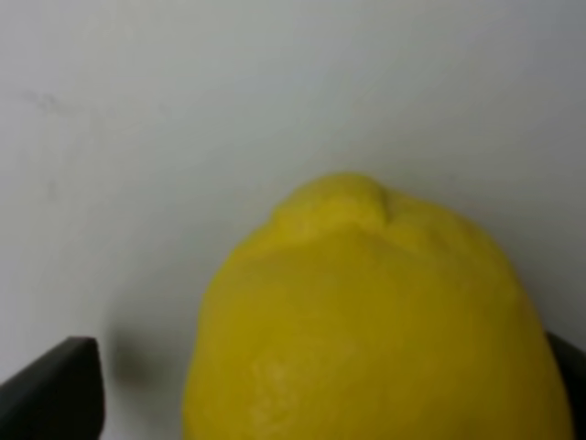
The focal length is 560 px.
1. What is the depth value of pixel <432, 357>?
about 7.6 centimeters
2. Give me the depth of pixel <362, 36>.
about 11.2 centimeters
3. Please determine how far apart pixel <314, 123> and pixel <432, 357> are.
about 5.9 centimeters
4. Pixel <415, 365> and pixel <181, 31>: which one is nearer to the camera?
pixel <415, 365>
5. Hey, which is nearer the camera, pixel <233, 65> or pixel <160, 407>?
pixel <233, 65>
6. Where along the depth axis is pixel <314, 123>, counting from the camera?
about 11.8 centimeters
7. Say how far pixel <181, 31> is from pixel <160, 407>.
about 9.1 centimeters
